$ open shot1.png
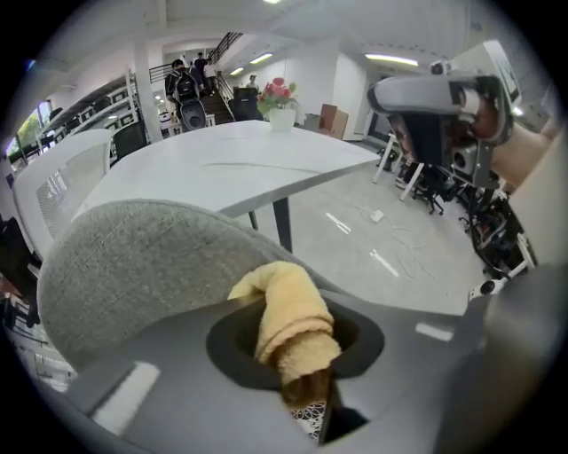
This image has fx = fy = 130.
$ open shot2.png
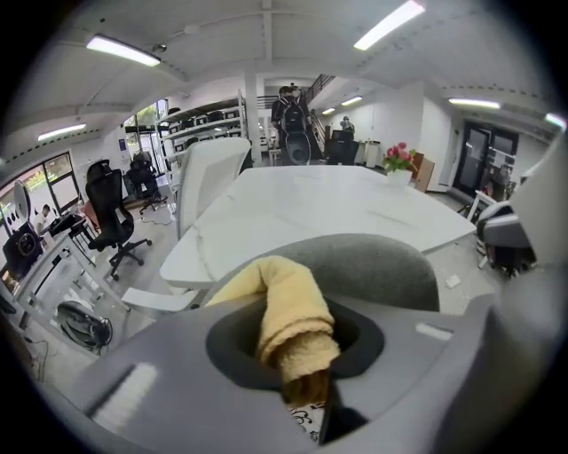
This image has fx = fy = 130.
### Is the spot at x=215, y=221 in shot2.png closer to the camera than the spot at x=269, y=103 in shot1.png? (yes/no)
Yes.

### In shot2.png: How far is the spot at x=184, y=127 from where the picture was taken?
About 1976 millimetres.

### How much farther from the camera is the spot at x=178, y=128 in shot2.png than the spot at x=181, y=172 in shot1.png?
1818 millimetres.

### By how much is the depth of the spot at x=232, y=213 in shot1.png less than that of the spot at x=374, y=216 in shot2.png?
119 millimetres.

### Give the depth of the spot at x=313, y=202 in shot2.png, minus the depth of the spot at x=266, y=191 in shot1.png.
161 millimetres.

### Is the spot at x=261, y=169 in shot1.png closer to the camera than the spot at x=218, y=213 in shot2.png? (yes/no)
Yes.

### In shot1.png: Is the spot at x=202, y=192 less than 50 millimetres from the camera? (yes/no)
No.

